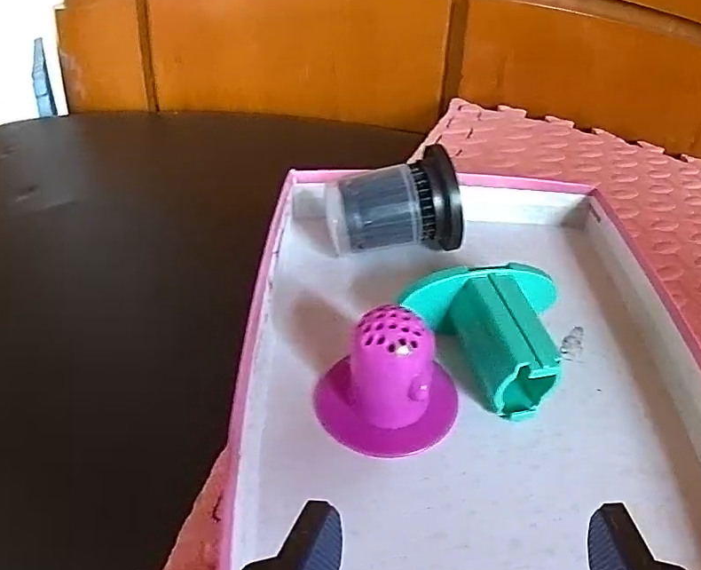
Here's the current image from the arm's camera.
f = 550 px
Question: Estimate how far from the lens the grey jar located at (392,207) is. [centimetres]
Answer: 26.5 centimetres

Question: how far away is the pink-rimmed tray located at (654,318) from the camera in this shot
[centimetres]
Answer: 23.4 centimetres

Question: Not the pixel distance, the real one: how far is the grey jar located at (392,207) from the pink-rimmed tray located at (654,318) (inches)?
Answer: 5.5 inches

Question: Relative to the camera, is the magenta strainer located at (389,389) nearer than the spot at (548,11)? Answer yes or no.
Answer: yes

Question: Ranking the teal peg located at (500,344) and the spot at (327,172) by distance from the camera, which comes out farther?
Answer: the spot at (327,172)

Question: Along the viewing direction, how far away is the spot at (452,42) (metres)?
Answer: 0.484 metres

